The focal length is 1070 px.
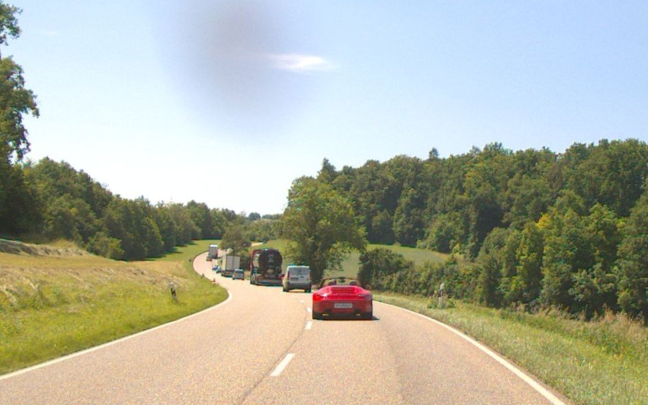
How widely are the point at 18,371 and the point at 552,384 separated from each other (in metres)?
8.02

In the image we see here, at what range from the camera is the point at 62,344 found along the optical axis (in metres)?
20.4

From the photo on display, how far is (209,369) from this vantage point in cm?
1635

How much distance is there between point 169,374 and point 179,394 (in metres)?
2.71

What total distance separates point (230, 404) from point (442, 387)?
3.04 meters

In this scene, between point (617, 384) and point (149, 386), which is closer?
point (617, 384)

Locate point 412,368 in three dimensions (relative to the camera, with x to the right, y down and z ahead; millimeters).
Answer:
(1367, 2430, 16385)

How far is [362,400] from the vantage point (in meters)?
12.5

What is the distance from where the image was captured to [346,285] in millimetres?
31911

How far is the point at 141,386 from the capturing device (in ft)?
46.8

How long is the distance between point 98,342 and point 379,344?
18.6ft

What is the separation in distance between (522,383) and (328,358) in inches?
192

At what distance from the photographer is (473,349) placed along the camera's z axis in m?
20.4

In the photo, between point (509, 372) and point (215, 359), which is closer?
point (509, 372)

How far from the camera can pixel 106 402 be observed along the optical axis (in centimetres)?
1249

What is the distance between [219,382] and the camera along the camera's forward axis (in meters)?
14.5

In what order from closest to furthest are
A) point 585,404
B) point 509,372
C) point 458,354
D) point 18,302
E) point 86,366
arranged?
point 585,404 → point 509,372 → point 86,366 → point 458,354 → point 18,302

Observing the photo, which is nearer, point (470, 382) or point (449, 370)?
point (470, 382)

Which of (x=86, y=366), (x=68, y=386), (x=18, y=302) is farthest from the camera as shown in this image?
(x=18, y=302)

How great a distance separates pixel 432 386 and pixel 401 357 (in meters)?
4.33

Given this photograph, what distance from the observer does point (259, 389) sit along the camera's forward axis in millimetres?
13603

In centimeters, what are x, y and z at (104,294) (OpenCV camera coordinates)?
(-761, 311, 3839)

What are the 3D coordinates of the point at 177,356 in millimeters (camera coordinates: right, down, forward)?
(-2536, 2562, 18920)
